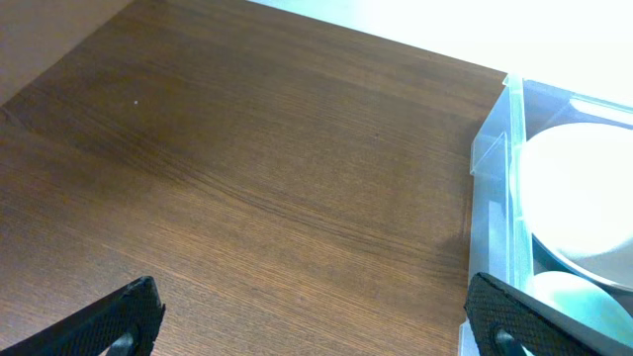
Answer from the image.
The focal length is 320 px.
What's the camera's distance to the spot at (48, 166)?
about 16.1 in

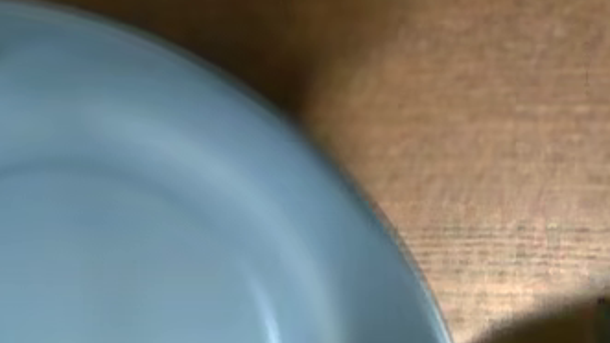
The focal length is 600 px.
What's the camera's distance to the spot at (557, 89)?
about 6.0 in

